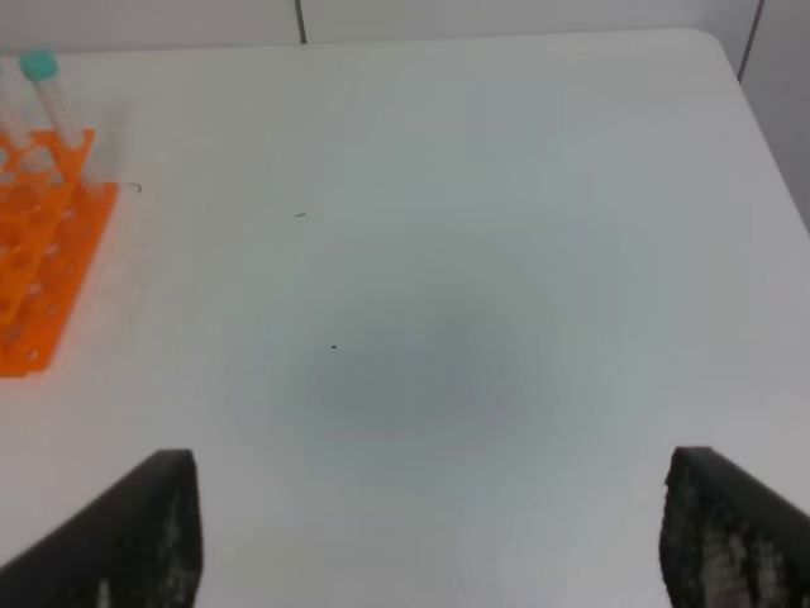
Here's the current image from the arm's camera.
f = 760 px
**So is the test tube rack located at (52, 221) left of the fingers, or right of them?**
Left

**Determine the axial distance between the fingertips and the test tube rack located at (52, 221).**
Roughly 36.2 cm

